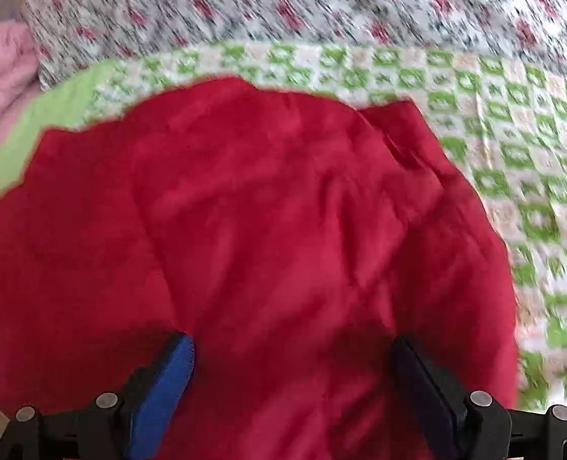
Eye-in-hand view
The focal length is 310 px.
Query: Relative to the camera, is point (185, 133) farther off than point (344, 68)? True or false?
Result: false
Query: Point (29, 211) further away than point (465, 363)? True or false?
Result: true
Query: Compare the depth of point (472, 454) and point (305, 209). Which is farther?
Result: Point (305, 209) is further.
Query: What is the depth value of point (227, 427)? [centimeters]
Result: Roughly 9.3 cm from the viewpoint.
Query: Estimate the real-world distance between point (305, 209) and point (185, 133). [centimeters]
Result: roughly 11.3 cm
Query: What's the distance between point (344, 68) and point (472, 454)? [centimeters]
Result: About 46.6 cm.
